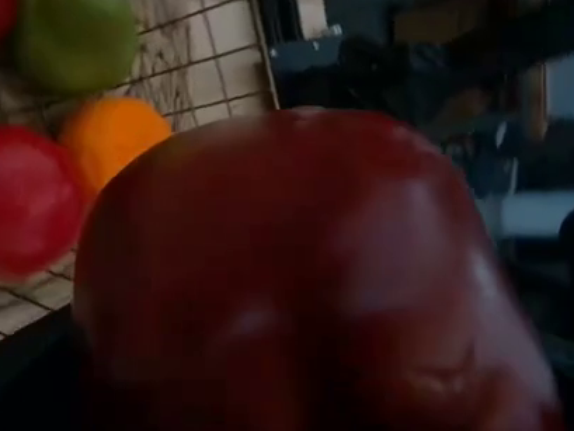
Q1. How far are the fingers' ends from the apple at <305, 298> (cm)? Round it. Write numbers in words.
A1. Five centimetres

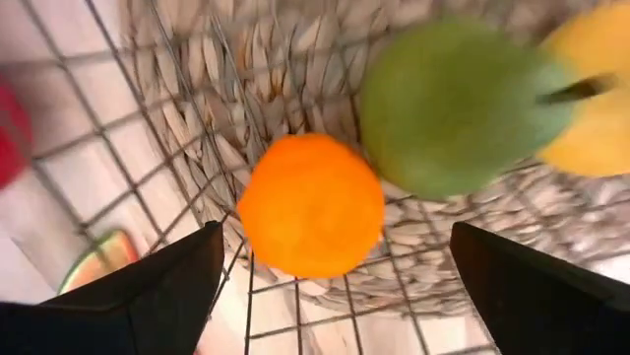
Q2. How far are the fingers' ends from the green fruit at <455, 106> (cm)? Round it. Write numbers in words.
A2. Six centimetres

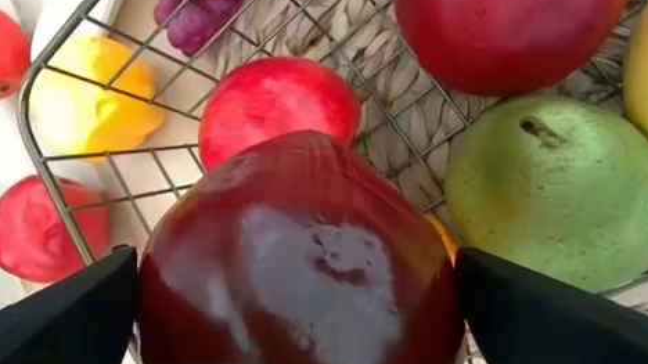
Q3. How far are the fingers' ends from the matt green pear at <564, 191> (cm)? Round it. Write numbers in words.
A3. Nine centimetres

